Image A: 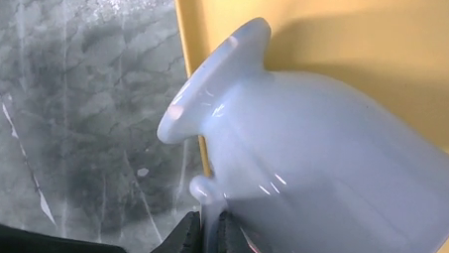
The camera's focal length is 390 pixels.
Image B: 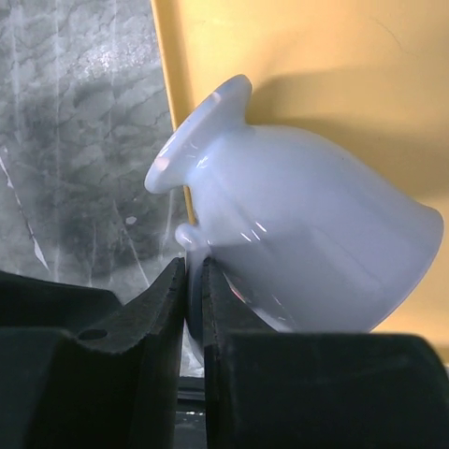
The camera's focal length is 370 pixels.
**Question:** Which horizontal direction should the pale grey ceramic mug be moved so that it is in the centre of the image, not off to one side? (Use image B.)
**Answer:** Left.

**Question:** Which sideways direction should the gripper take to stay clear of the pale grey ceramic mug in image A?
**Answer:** Left.

